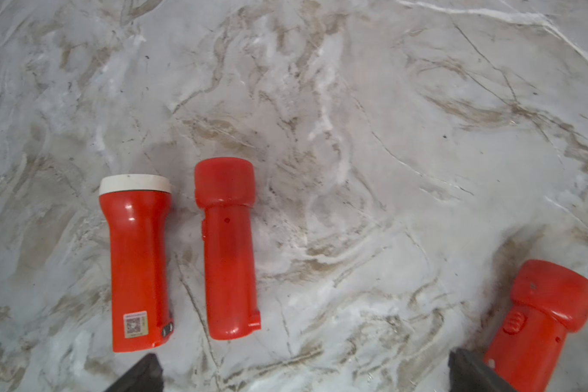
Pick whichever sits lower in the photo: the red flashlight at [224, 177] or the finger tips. The finger tips
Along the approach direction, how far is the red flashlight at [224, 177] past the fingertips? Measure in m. 0.132 m
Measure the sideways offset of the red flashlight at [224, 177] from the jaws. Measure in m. Left by 0.058 m
